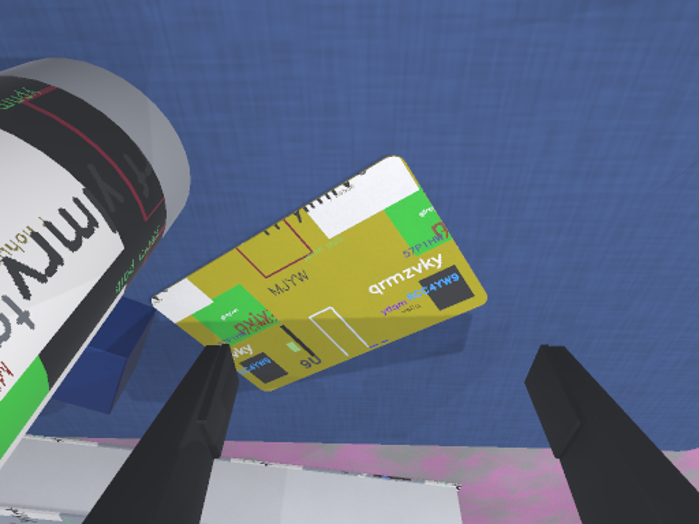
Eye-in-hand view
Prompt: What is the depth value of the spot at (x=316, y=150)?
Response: Approx. 9.1 cm.

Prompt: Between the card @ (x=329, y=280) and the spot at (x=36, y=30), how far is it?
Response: Approx. 8.2 cm.

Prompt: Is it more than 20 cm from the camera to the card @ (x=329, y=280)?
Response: No.

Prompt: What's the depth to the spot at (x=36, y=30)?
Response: Approx. 7.8 cm.

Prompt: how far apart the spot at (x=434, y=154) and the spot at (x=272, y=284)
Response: Approx. 5.7 cm.

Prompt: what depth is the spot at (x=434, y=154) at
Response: Approx. 9.1 cm.

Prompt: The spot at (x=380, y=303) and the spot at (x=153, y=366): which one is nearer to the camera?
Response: The spot at (x=380, y=303).

